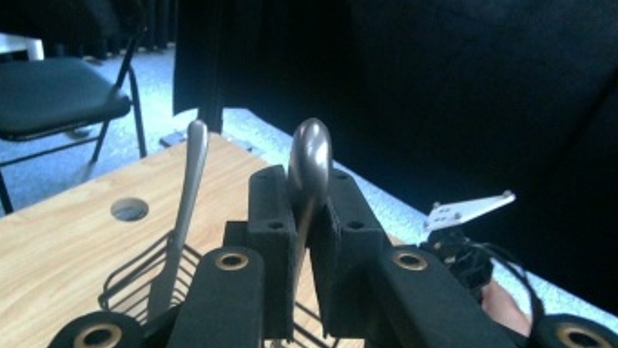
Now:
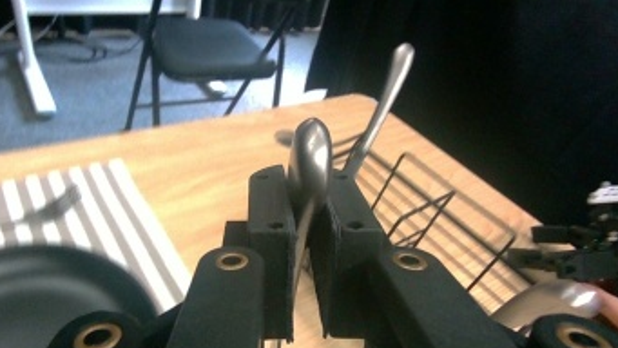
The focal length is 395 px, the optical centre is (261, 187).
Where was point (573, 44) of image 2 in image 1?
[404, 38]
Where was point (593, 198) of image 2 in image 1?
[427, 225]
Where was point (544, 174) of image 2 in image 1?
[408, 158]
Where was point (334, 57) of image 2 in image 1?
[195, 76]
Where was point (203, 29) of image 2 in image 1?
[40, 74]
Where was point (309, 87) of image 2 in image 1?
[177, 111]
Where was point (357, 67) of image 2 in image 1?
[223, 82]
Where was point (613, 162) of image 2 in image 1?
[461, 136]
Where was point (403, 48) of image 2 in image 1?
[197, 123]
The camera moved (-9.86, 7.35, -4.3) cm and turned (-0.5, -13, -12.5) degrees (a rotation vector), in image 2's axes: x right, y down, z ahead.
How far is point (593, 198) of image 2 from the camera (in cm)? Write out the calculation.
Same point in image 1: (427, 225)
Lens distortion: small
Without the rotation = (427, 225) rotated by (0.5, 13, 12.5) degrees = (530, 277)
Parallax in y = 277 − 198 = 79 px
Pixels from centre = 277 − 187 = 90 px
Depth = (focal length × move down − pixels from centre × move ahead) ÷ parallax = (395 × 7.35 − 90 × (-4.3)) ÷ 79 = (2903.25 − (-387)) ÷ 79 = 3290.25 ÷ 79 = 41.6 cm
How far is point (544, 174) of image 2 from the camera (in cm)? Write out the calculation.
Same point in image 1: (408, 158)
Lens distortion: small
Without the rotation = (408, 158) rotated by (0.5, 13, 12.5) degrees = (525, 198)
Parallax in y = 198 − 174 = 24 px
Pixels from centre = 198 − 187 = 11 px
Depth = (focal length × move down − pixels from centre × move ahead) ÷ parallax = (395 × 7.35 − 11 × (-4.3)) ÷ 24 = (2903.25 − (-47.3)) ÷ 24 = 2950.55 ÷ 24 = 122.9 cm
